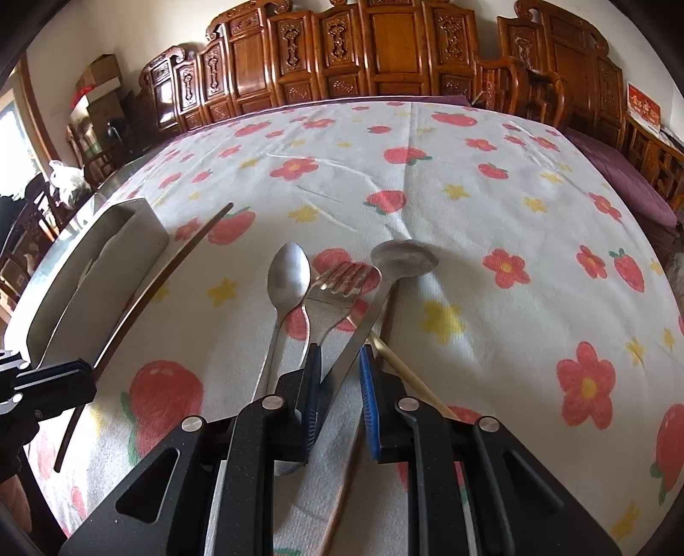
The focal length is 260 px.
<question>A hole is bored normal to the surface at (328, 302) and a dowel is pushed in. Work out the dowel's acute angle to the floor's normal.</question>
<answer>9 deg</answer>
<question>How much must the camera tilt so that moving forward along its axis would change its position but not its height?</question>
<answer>50 deg</answer>
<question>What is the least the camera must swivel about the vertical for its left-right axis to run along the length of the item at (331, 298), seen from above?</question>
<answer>65 deg</answer>
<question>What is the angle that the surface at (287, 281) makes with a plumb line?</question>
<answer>62 deg</answer>
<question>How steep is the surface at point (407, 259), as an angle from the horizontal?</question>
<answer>4 deg</answer>
